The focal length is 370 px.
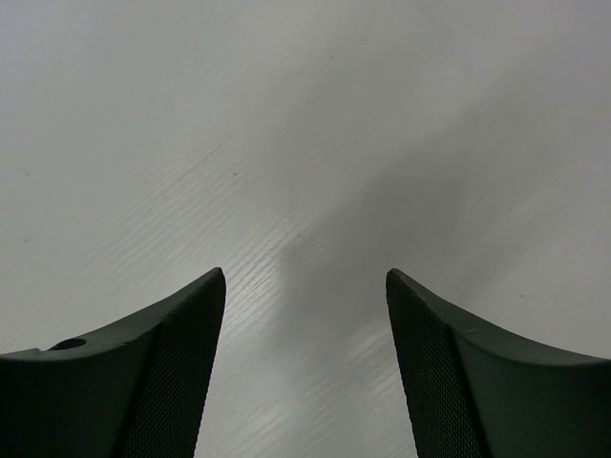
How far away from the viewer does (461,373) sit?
80 millimetres

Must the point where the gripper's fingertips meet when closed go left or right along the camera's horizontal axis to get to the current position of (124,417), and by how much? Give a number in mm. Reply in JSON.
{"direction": "left", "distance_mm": 34}

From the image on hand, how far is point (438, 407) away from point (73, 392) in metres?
0.079

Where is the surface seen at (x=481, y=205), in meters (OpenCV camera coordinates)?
(0.099, -0.013, 0.223)

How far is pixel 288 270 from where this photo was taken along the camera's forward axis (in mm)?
230

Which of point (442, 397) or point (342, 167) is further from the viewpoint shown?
point (342, 167)

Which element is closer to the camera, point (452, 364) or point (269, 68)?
point (452, 364)

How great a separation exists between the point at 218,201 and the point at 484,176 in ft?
0.525

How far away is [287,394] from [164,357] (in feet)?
0.505

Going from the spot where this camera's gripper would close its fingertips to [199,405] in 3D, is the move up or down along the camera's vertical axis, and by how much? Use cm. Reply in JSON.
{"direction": "down", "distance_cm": 3.8}

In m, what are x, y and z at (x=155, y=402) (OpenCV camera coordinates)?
(-0.035, 0.039, 0.085)

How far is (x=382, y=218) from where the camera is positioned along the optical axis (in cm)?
22.7

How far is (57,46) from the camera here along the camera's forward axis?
0.824 feet

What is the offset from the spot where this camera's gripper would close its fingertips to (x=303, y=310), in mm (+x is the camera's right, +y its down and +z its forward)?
(-4, 32, 79)

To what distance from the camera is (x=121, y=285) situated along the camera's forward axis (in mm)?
239

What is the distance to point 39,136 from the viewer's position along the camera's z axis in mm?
249

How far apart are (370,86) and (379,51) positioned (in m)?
0.023

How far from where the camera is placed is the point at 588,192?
220 mm

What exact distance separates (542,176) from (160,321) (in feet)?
0.725

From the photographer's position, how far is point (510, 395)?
2.39 inches

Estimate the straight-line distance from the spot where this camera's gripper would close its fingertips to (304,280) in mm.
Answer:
81

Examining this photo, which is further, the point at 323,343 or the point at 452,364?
the point at 323,343

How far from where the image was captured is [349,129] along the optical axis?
0.758 feet

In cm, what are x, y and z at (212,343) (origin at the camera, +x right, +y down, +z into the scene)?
(-3.5, 4.0, 13.3)

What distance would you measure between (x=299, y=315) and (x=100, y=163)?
0.159 m
